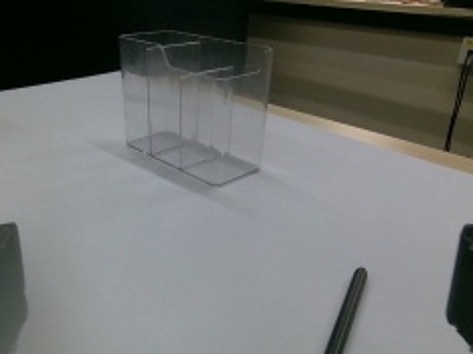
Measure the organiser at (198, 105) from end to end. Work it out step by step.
Actual size: about 12.6 cm
Edge pixels: (183, 173), (198, 34)
Size in the image = sqrt((198 - 183)^2 + (173 - 34)^2) = 140 px
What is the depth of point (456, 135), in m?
1.32
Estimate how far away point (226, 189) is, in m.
0.34
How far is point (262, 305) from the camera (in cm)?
22.3
